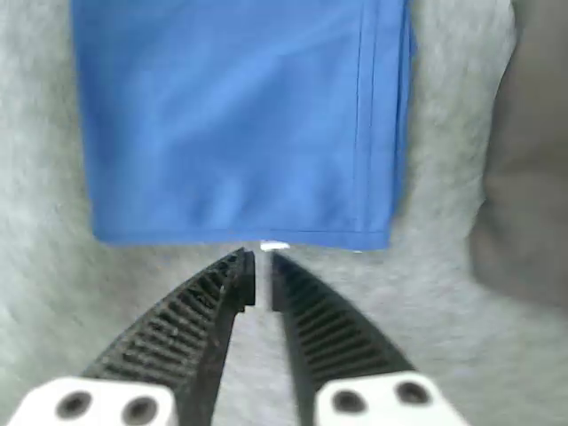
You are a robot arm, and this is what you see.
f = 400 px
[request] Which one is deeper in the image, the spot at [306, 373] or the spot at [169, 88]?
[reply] the spot at [169, 88]
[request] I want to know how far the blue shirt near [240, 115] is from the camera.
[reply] approximately 22.1 centimetres
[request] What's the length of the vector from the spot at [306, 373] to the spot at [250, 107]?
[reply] approximately 16.3 centimetres
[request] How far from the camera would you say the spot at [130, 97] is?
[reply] approximately 22.6 centimetres
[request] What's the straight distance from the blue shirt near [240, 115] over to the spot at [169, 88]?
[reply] approximately 4.3 centimetres
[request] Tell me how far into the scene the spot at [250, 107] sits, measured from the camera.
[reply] approximately 22.0 centimetres
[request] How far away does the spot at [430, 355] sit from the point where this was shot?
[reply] approximately 23.8 centimetres
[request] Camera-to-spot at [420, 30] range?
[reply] approximately 21.0 centimetres
